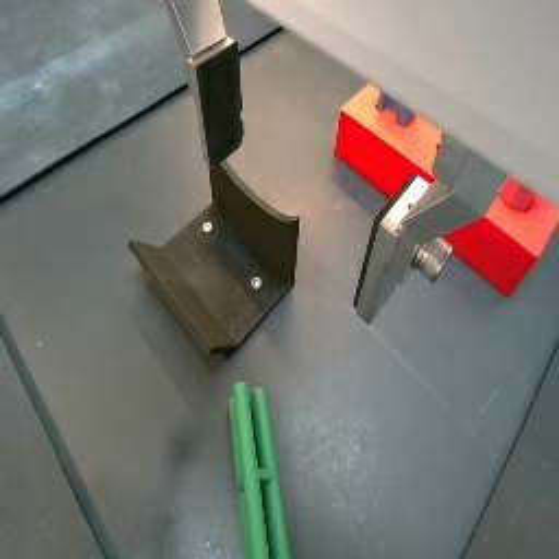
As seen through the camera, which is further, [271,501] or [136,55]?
[136,55]

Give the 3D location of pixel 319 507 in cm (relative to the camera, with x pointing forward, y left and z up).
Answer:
(25.6, -3.5, -12.9)

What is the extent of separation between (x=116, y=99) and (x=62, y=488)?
353 mm

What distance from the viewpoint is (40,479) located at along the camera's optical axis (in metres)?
0.242

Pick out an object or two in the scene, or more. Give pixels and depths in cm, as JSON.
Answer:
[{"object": "fixture", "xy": [221, 274], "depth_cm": 34.0}]

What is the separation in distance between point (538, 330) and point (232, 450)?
301 mm

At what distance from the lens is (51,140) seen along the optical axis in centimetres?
40.4

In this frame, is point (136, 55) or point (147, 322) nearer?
point (147, 322)

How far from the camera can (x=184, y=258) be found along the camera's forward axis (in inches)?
13.69

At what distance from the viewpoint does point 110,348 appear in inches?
12.22

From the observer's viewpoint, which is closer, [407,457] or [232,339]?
[407,457]

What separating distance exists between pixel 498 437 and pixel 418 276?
130 millimetres

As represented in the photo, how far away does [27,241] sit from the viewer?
0.363m

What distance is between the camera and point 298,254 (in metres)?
0.362

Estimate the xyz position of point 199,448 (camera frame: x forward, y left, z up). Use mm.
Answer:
(273, 59, -102)

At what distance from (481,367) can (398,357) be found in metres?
0.075

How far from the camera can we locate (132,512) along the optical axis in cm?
25.2

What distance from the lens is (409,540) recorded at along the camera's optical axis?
0.247m
